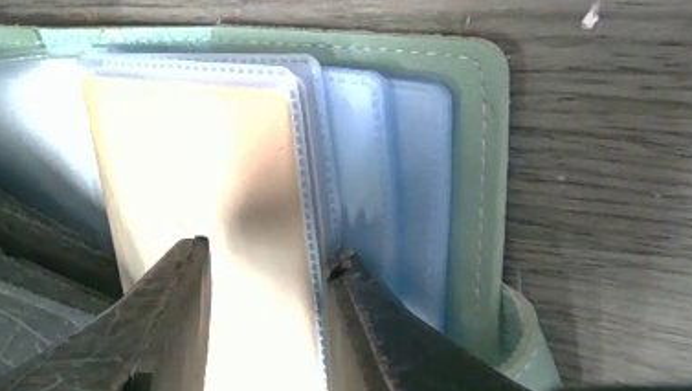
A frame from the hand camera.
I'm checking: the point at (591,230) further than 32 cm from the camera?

No

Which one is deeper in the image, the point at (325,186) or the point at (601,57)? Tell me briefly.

That's the point at (325,186).

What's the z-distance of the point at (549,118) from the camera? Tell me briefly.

That's 12.6 cm.

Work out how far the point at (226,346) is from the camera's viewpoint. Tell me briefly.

Maybe 17.0 cm.

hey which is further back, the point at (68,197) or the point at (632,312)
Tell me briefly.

The point at (68,197), it's more distant.

